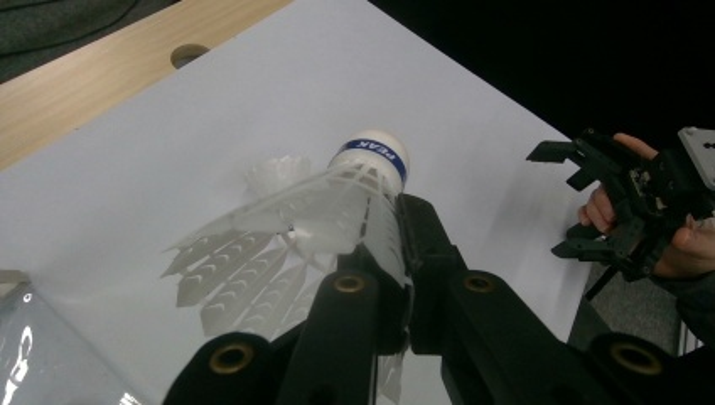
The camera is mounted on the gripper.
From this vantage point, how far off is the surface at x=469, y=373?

0.068 m.

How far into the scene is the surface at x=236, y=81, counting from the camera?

0.409 m.

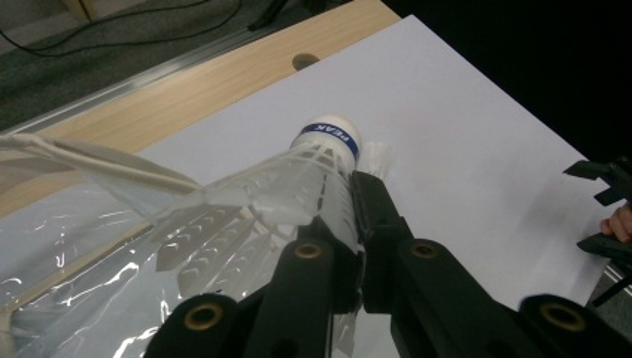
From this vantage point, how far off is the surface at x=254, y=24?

1.433 m.

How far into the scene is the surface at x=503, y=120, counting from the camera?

0.533 m.

